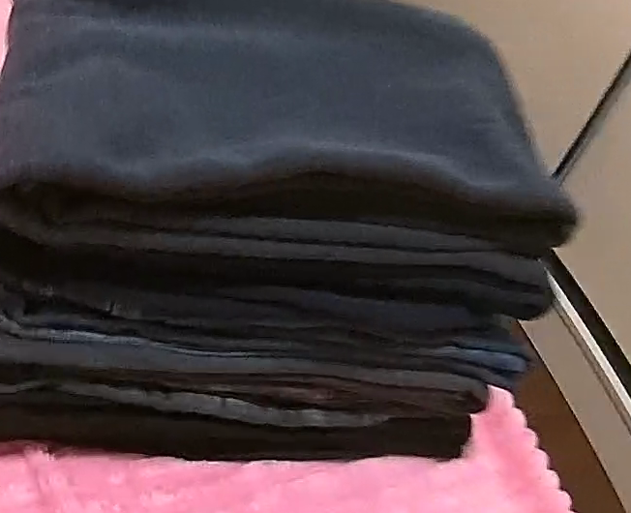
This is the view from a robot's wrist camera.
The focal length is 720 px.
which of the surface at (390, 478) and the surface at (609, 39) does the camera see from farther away surface at (609, 39)
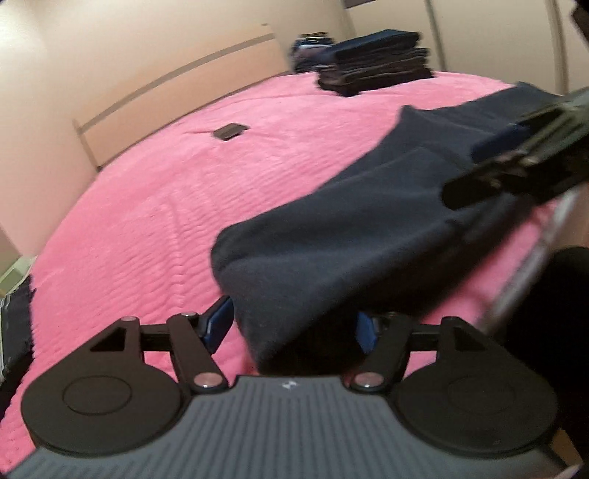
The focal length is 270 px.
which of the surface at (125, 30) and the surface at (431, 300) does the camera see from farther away surface at (125, 30)
